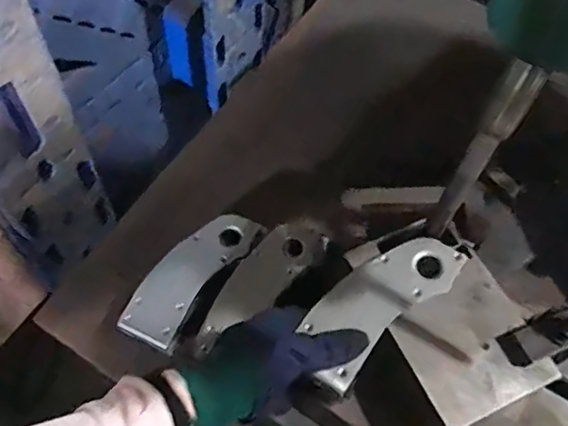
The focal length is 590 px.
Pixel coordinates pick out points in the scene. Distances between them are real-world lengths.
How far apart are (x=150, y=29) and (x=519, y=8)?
0.785 meters

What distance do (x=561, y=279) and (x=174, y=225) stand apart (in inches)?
23.40

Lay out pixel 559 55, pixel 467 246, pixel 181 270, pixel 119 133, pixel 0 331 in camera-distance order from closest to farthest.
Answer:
pixel 559 55
pixel 467 246
pixel 181 270
pixel 119 133
pixel 0 331

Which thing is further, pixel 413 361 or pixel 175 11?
pixel 175 11

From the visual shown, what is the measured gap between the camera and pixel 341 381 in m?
0.493

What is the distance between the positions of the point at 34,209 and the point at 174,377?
1.586 feet

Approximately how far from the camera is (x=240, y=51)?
104.7cm

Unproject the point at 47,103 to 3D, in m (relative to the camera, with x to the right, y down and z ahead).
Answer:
(-0.294, -0.137, 0.715)

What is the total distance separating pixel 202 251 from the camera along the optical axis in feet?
2.112

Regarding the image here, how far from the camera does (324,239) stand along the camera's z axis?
0.660 m

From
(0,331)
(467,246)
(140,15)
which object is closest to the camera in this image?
(467,246)

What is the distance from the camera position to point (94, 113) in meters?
0.991

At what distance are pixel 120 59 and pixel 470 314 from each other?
711mm

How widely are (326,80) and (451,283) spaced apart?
0.398 m

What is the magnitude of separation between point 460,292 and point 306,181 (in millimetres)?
310

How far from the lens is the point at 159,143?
47.59 inches

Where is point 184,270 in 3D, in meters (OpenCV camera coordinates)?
(-0.109, 0.063, 0.636)

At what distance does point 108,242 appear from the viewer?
2.469ft

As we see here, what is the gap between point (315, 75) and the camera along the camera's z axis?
83.3 centimetres

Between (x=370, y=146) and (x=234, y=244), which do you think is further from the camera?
(x=370, y=146)

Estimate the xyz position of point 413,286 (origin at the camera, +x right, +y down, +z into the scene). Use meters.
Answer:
(0.114, 0.065, 0.528)

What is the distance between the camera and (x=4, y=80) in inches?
25.18

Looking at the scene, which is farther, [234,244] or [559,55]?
[234,244]
